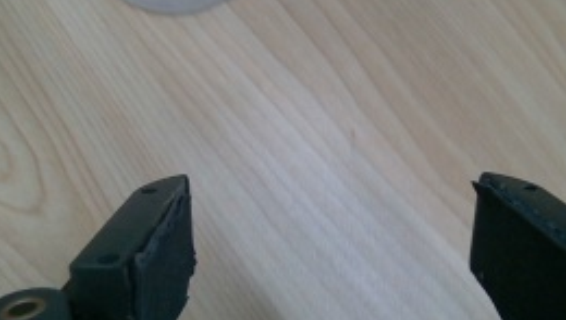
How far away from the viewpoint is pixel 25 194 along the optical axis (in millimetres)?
140

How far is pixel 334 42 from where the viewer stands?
0.19 meters

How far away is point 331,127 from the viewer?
0.18m

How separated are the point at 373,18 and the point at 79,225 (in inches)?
5.57

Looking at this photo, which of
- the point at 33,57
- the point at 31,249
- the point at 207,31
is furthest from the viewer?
the point at 207,31

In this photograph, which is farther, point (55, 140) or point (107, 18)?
point (107, 18)

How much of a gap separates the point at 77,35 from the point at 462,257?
0.515ft

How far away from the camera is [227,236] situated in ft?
0.50

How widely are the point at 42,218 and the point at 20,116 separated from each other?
0.03m

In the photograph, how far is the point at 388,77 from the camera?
19.3 centimetres

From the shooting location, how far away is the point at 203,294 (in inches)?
5.63

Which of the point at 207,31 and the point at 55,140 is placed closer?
the point at 55,140

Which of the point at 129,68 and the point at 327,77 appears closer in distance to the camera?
the point at 129,68

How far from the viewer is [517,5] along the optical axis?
0.765 ft

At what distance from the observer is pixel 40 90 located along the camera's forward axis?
0.501 ft

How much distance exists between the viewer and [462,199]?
18.1 cm

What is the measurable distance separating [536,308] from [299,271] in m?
0.09

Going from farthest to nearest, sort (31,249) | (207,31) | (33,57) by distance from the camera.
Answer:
(207,31) > (33,57) > (31,249)

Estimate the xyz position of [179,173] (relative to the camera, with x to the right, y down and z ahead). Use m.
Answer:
(-0.033, 0.004, 0.155)

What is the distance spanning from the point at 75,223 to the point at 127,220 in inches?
2.79

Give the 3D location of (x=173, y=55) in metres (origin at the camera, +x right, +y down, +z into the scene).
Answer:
(-0.039, -0.037, 0.170)

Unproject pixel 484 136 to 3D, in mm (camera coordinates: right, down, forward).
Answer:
(84, -10, 196)

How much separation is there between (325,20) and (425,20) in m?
0.05
